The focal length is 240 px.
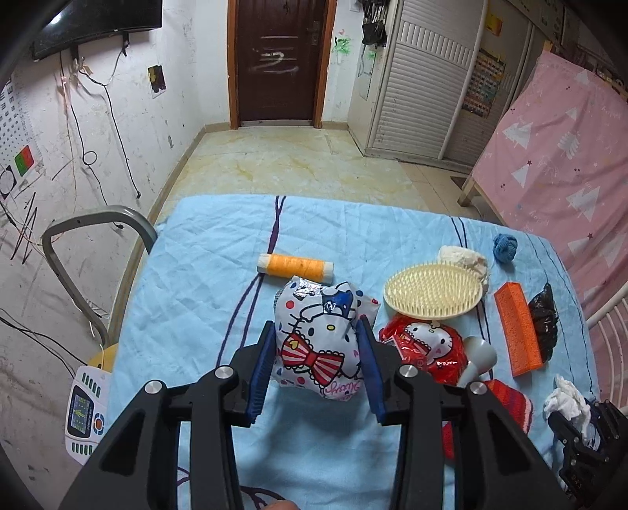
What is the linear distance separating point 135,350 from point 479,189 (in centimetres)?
187.5

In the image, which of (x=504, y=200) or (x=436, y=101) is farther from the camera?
(x=436, y=101)

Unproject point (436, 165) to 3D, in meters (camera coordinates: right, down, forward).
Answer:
(1.123, -0.949, 1.897)

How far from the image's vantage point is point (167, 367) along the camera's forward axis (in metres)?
0.132

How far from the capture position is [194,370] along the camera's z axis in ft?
0.442

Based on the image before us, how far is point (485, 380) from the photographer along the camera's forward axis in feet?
0.477

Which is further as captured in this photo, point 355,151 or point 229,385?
point 355,151

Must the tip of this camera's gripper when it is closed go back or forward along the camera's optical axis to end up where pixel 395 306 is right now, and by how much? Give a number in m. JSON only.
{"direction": "forward", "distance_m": 0.032}

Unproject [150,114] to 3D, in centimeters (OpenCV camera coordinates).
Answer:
(-95.8, -88.7, 94.0)

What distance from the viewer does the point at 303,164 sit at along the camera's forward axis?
5.391ft

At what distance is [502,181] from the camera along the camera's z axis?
44.60 inches

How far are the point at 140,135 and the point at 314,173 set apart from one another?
1.160 m

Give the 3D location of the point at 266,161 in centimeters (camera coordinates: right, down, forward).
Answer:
(-36.0, -77.7, 163.1)

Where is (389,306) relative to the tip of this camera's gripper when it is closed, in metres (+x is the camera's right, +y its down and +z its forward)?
(0.057, -0.004, 0.049)

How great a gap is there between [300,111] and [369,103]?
0.794 m

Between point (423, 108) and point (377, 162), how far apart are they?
0.621 meters

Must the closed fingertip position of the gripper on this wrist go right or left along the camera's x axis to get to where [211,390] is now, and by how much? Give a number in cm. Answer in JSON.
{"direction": "left", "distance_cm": 3.4}

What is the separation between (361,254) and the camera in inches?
8.20

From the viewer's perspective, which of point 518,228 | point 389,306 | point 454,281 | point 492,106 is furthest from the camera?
point 492,106

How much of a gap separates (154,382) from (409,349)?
0.438 feet

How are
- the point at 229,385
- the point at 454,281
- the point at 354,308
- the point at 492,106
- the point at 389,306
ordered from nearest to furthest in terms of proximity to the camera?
the point at 229,385 → the point at 354,308 → the point at 454,281 → the point at 389,306 → the point at 492,106

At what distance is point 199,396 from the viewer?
0.206 ft

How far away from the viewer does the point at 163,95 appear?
3.332 ft

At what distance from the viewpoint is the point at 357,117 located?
1.801 metres

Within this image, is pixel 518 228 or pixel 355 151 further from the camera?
pixel 355 151

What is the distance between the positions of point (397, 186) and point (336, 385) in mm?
1736

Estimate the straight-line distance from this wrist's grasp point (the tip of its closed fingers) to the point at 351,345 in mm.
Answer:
26
